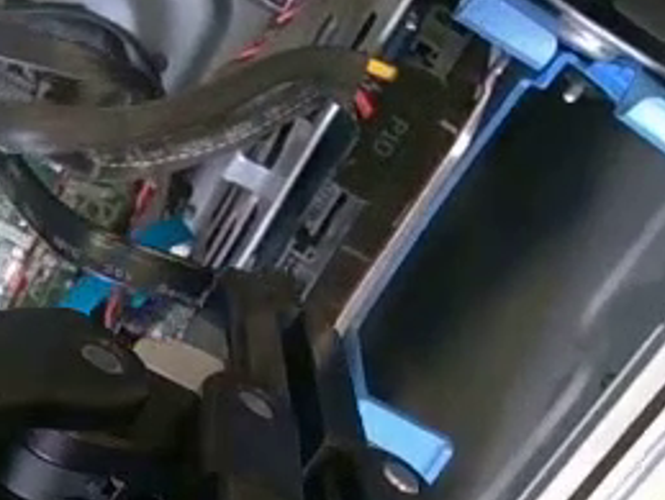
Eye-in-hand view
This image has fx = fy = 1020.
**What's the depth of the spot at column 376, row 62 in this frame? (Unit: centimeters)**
About 17.3 cm.

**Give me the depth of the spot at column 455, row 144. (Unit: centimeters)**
About 18.7 cm.

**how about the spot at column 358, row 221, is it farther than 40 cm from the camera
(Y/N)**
N.

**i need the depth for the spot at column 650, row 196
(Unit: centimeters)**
About 22.2 cm.

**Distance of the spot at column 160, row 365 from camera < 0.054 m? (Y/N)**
N.

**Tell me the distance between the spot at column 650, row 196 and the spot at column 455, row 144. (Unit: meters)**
About 0.057 m.

